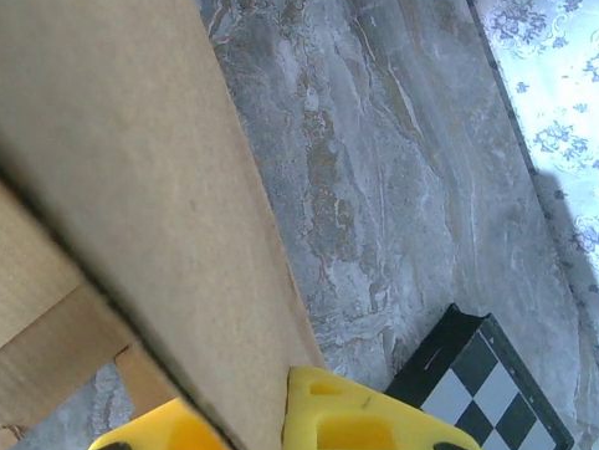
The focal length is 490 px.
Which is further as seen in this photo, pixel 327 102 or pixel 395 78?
pixel 395 78

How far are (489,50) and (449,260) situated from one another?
199 millimetres

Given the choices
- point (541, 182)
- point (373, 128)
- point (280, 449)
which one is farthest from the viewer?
point (541, 182)

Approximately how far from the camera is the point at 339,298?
386mm

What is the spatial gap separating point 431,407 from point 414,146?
0.689 feet

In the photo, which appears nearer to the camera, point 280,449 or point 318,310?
point 280,449

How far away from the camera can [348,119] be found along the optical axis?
0.380 metres

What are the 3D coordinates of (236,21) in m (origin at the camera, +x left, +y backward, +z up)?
(0.044, -0.329, 0.141)

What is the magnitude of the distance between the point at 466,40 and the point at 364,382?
1.024 ft

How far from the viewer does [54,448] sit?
29.0 cm

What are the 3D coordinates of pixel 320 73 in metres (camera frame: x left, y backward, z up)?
(-0.015, -0.365, 0.115)

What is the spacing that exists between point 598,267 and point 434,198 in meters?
0.215

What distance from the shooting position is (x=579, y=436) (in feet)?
1.815

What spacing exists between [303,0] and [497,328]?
0.307 m

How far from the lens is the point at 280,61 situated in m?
0.348

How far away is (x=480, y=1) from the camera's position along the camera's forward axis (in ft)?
1.431

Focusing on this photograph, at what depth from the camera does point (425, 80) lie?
16.37 inches

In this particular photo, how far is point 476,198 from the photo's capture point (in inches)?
17.89

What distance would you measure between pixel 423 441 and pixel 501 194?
44.6cm

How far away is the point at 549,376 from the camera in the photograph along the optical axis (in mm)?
522

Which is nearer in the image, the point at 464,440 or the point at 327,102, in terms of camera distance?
the point at 464,440

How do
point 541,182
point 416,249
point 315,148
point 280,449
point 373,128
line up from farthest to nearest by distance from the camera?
point 541,182 → point 416,249 → point 373,128 → point 315,148 → point 280,449

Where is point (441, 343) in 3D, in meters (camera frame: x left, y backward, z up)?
(-0.119, -0.415, -0.099)
